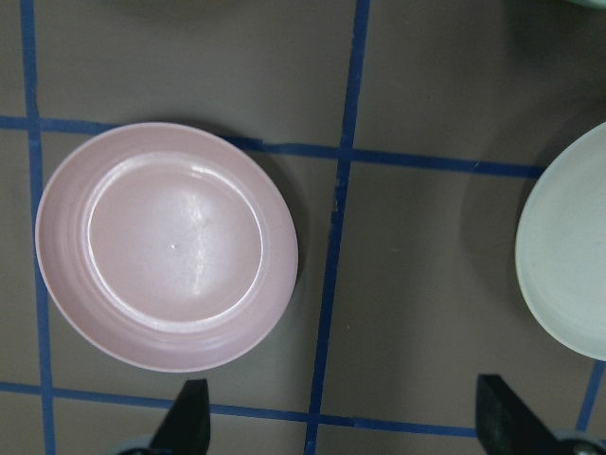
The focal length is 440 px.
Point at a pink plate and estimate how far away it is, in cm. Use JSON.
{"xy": [167, 241], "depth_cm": 35.9}
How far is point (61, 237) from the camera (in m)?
0.349
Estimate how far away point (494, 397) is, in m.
0.133
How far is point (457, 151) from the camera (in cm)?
33.8
